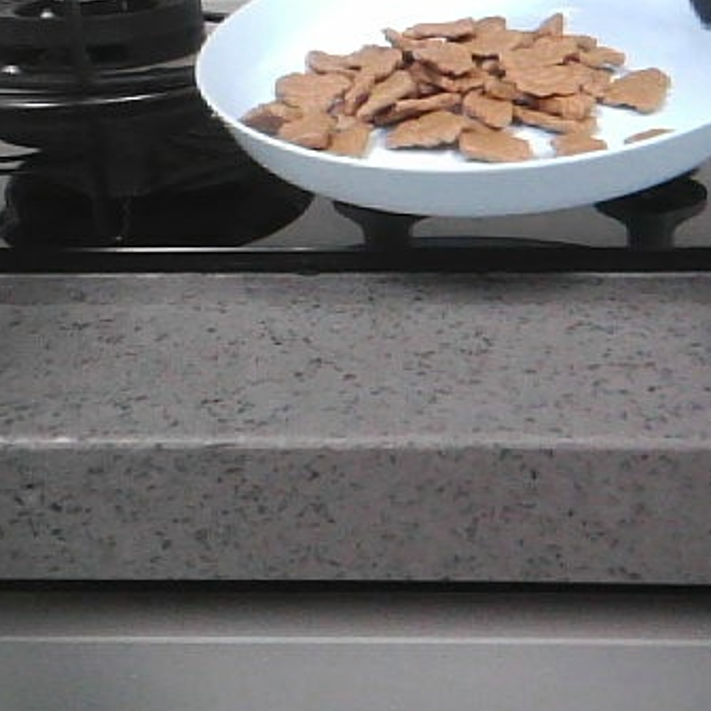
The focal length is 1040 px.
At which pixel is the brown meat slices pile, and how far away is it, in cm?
(511, 89), 30.2 cm
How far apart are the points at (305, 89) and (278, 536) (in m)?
0.137
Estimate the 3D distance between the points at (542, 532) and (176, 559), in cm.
8.7
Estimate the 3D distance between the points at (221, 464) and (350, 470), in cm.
2.9
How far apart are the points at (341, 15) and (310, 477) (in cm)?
20.6
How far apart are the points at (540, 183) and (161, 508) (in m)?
0.117
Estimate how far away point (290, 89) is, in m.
0.317
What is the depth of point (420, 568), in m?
0.246
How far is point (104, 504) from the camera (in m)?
0.240
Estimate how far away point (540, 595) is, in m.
0.284
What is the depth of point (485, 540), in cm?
24.2
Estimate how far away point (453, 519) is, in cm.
24.0
